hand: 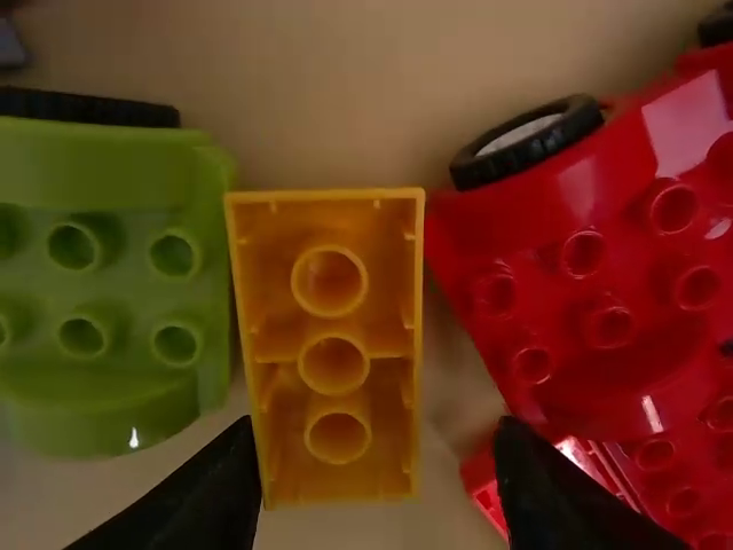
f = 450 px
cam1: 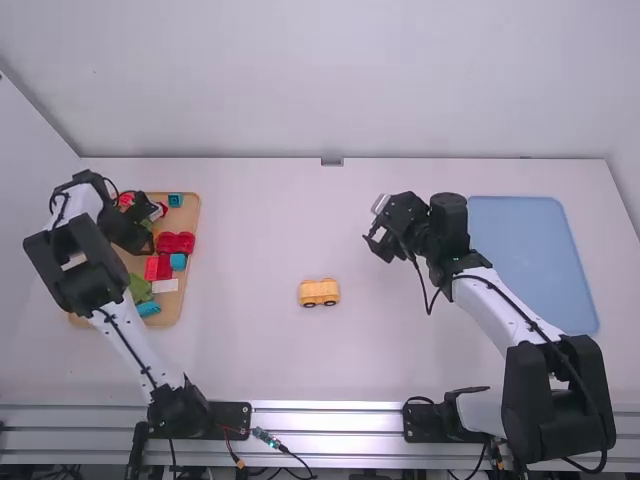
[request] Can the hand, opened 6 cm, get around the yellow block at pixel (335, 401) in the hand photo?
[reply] yes
